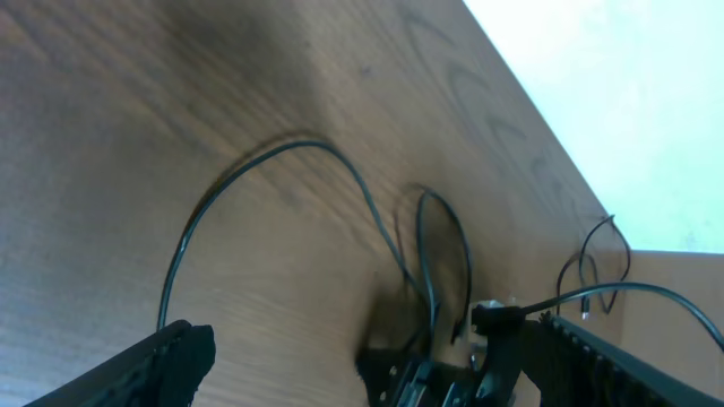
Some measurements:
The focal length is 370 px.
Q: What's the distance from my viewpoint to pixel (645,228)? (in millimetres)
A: Looks like 832 mm.
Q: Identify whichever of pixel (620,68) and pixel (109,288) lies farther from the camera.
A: The farther one is pixel (620,68).
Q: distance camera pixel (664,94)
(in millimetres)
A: Close to 501 mm.
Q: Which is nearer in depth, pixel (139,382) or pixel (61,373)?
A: Pixel (139,382) is closer to the camera.
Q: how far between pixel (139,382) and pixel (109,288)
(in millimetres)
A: About 192 mm.
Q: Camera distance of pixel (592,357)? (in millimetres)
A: Around 71 mm.
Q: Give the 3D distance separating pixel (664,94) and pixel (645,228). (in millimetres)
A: Best guess: 453 mm.
